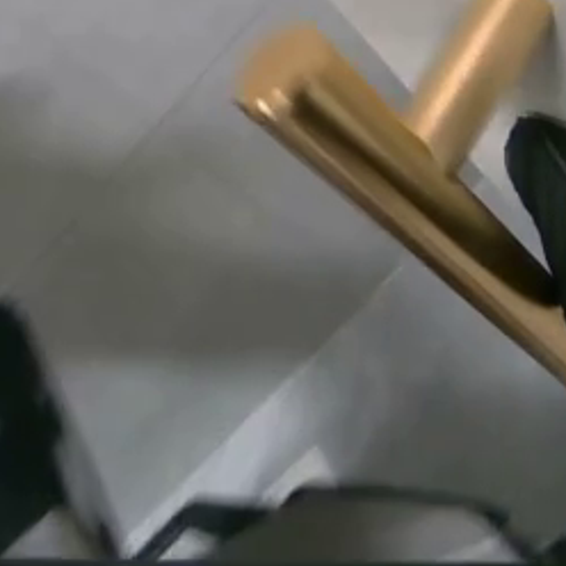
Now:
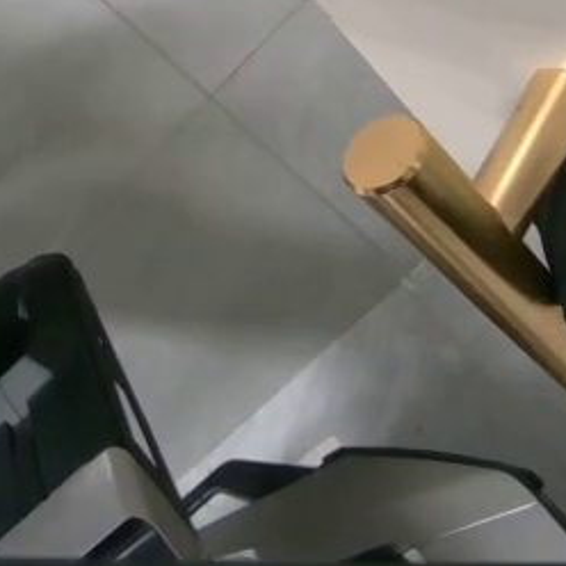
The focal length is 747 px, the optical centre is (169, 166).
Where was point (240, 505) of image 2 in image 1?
[207, 546]
